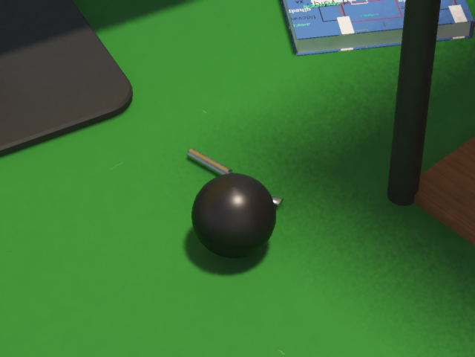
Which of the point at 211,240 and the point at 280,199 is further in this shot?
the point at 280,199

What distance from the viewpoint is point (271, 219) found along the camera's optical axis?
89.9 centimetres

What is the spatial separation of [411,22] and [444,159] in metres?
0.162

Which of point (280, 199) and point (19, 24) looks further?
point (19, 24)

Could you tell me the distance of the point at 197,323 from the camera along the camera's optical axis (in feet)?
2.902

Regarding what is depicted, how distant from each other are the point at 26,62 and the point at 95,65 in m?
0.054

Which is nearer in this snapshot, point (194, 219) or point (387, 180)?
point (194, 219)

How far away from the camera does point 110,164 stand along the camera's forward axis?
0.989 m

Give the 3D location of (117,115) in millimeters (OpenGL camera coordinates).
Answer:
(-90, 47, -1027)

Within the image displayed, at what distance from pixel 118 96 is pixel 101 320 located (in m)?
0.208

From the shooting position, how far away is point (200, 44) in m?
1.084

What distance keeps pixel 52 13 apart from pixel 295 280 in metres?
0.333

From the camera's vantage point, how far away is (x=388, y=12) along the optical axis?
1.083 meters

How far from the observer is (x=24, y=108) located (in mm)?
1018

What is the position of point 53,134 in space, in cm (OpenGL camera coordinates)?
(-13.5, 3.2, -100.5)

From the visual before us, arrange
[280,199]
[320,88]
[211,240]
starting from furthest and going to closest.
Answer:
[320,88]
[280,199]
[211,240]

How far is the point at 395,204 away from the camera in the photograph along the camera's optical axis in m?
0.958

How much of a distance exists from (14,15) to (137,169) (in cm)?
19.8

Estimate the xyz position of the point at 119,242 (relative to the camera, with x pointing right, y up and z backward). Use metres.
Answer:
(-0.081, -0.043, -0.936)

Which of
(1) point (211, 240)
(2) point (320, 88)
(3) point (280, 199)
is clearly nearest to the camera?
(1) point (211, 240)

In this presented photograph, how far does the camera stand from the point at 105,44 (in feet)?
3.564

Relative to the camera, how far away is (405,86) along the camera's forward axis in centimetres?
88.2

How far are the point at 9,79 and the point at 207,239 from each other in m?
0.242
